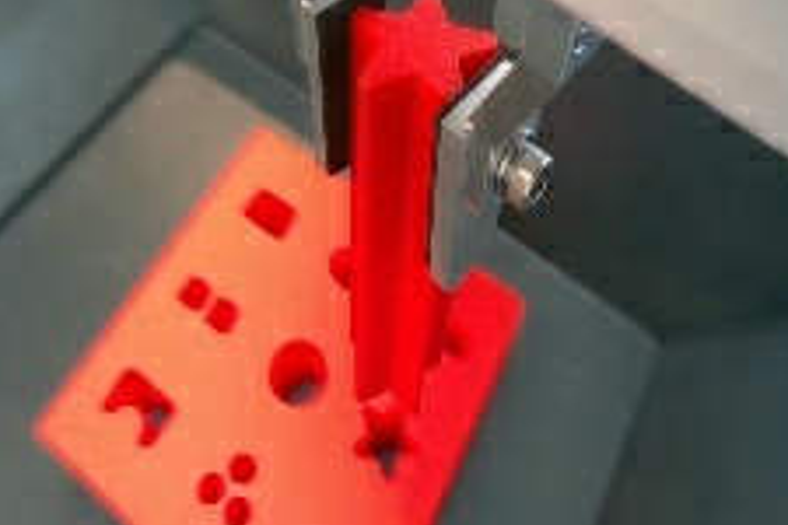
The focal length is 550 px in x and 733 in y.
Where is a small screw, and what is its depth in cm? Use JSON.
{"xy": [523, 173], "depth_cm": 10.5}
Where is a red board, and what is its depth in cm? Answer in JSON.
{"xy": [218, 418], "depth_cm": 34.3}
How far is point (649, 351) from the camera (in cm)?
41.9
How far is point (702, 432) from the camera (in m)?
0.352
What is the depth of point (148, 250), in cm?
45.1
